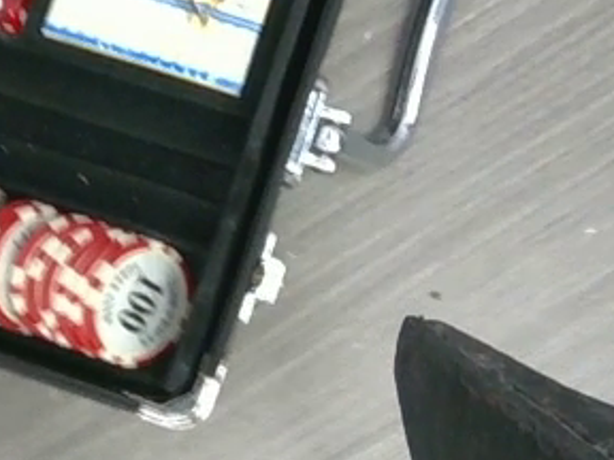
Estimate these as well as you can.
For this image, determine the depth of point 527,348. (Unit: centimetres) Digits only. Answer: 31.6
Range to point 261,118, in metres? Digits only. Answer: 0.270
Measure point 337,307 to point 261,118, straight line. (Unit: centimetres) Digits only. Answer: 7.5
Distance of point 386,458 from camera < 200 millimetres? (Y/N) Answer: N.
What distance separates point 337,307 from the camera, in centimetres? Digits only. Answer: 31.2
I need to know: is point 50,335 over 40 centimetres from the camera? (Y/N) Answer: N.
